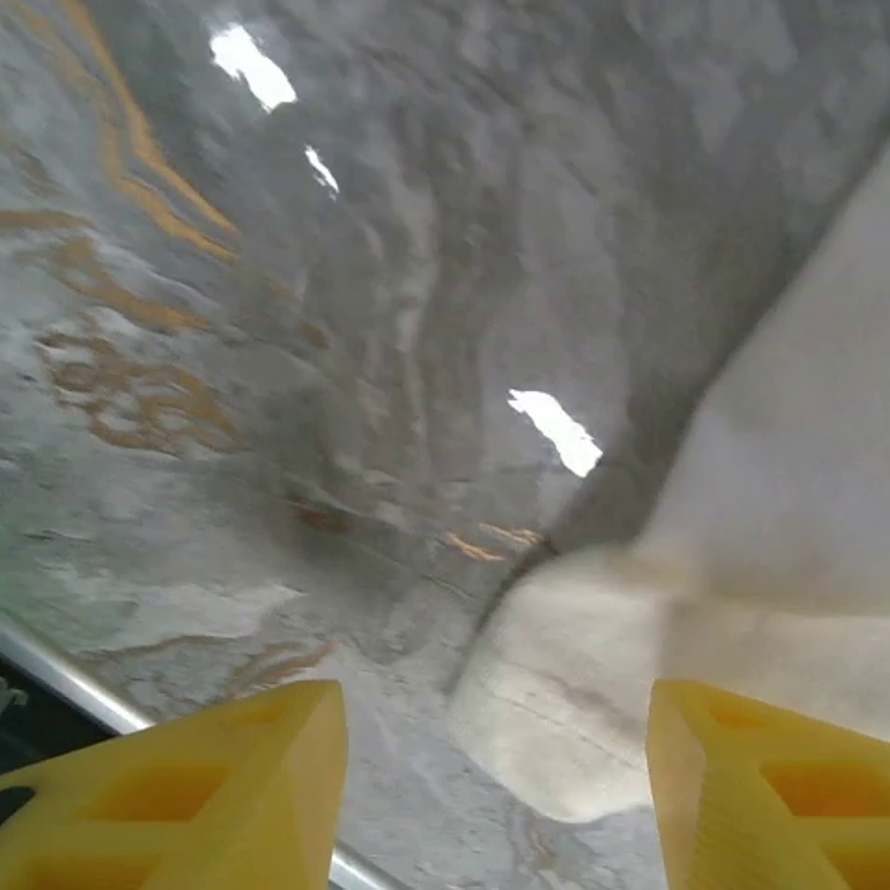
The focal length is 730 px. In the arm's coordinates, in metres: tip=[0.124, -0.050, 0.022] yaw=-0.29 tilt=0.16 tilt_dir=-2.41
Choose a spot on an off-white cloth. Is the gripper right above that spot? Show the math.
Off-white cloth: at (850, 557)
Going straight down, the gripper lands at: (504, 633)
Error right in the image ≈ 0.043 m
Error up in the image ≈ 0.019 m
Image right, in the arm's axes = (cos(yaw), sin(yaw)) = (cos(-0.29), sin(-0.29)) = (0.958, -0.286)
Image up, in the arm's axes = (-sin(yaw), cos(yaw)) = (0.286, 0.958)
Move = error right · image right + error up · image up = 0.043 · (0.958, -0.286) + 0.019 · (0.286, 0.958) = (0.047, 0.006) m
Target = tip + move = (0.124, -0.050) + (0.047, 0.006) = (0.171, -0.044) m
Distance to move = √(0.047² + 0.006²) = 0.047 m
Lined up (within 0.02 m)? 0.047 ≥ 0.02, so no
